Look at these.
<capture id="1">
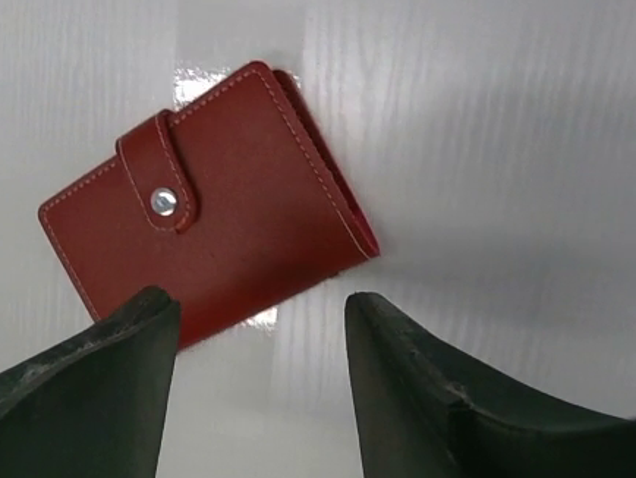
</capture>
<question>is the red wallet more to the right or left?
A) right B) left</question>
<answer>B</answer>
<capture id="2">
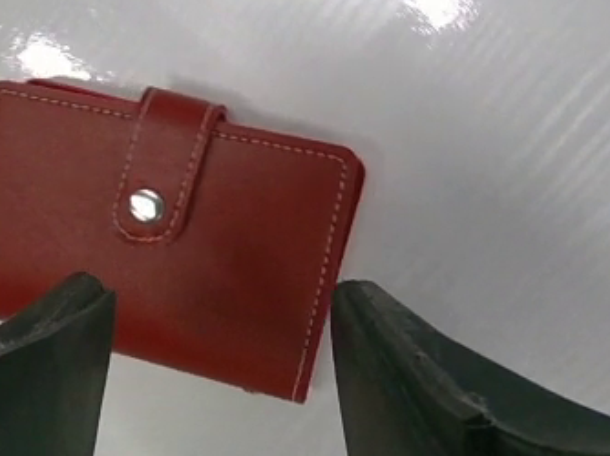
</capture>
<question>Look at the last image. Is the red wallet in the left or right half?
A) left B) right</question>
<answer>A</answer>
